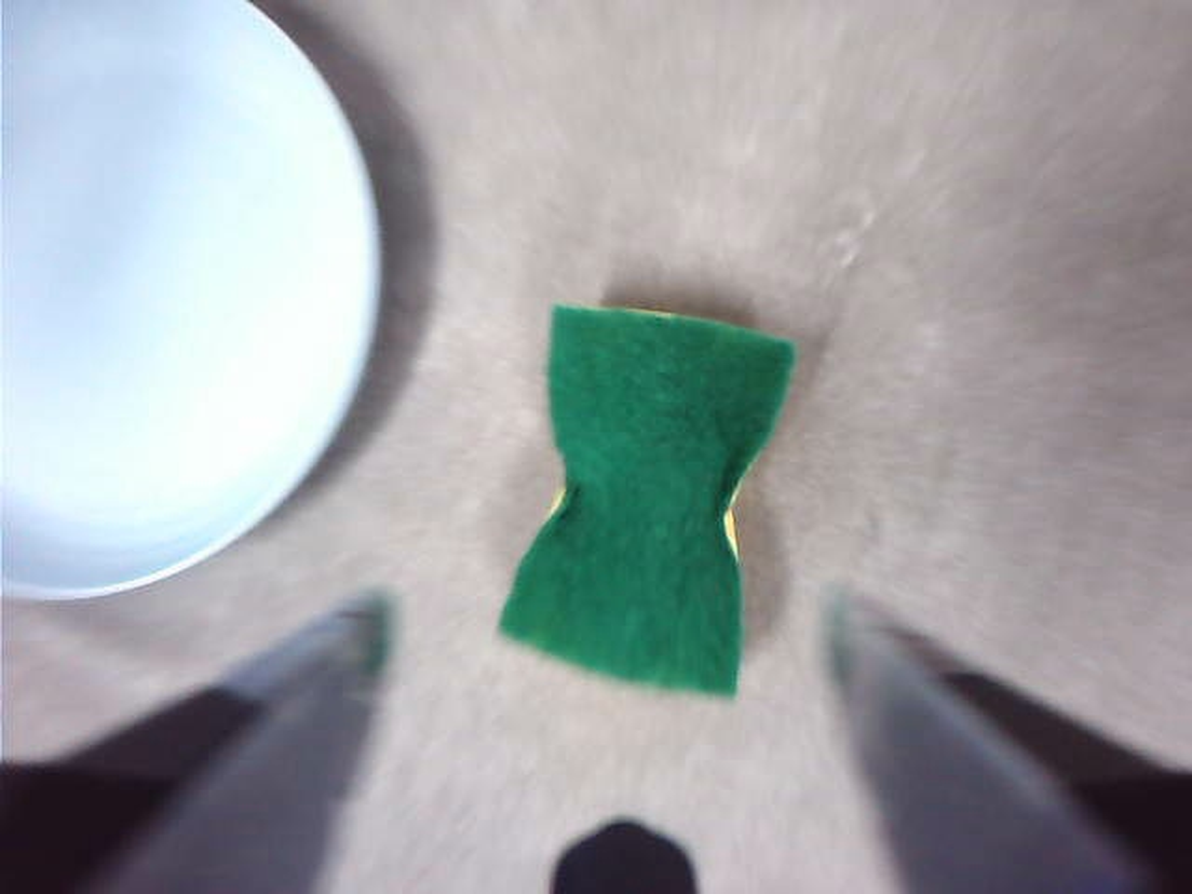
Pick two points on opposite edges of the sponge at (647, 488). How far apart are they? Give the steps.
Real span ≈ 9.9 cm
Opposite edges: (615, 676), (677, 315)
Apparent span = sqrt((677 - 615)^2 + (676 - 315)^2) = 366 px
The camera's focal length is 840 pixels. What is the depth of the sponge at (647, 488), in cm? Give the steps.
Depth = focal length * real span / apparent span = 840 * 9.9 / 366 = 22.7 cm
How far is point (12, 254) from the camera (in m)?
0.290
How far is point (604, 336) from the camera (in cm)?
22.7
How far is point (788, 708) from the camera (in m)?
0.252
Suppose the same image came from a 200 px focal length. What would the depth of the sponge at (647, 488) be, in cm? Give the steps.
Depth = focal length * real span / apparent span = 200 * 9.9 / 366 = 5.4 cm
